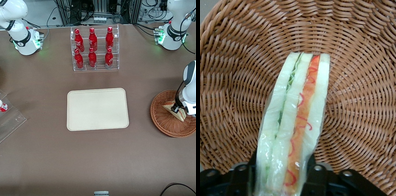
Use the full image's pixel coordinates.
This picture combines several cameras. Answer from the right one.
Is the point at x=341, y=7 nearer to the camera than the sandwich at x=294, y=125, or the other way round? sandwich at x=294, y=125
Let me know the depth of the point at x=391, y=94. Give it in mm. Digits only. 201
Guess how far the point at x=243, y=43 is from the lens. Give it in mm. Digits only. 204
What's the distance between the point at x=365, y=37 and the sandwich at x=294, y=125 (mm)? Digits only. 134
Depth estimate for the point at x=328, y=131, please. Give it in mm. Digits only. 216
